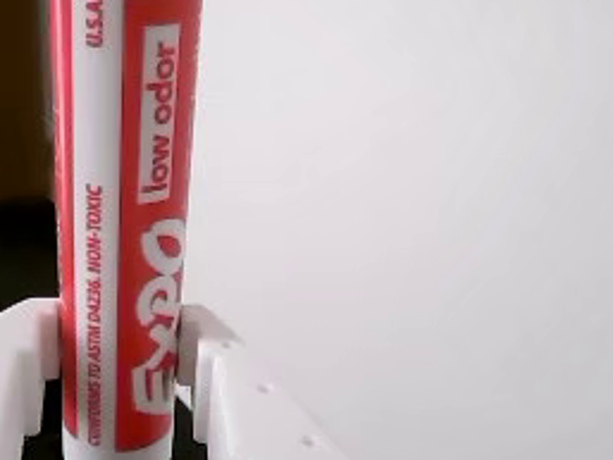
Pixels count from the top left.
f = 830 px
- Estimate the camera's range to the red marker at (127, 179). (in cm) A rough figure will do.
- 12 cm
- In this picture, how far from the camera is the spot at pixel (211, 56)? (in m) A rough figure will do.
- 0.46 m
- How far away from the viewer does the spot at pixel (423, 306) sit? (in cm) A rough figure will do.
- 36 cm
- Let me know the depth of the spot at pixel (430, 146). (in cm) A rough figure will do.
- 34 cm
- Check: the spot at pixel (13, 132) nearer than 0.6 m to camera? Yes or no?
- No
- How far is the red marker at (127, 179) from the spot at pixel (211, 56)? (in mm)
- 354 mm
